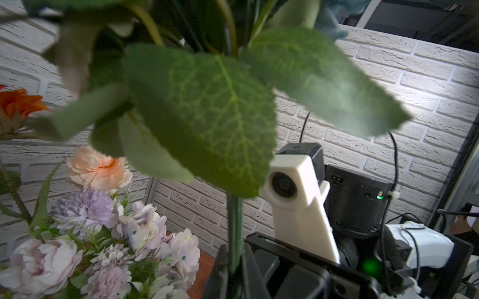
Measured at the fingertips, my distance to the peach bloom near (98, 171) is 230 mm.
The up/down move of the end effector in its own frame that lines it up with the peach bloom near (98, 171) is 33 mm down.
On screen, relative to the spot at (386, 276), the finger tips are higher.
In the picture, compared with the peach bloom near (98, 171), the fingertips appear lower.
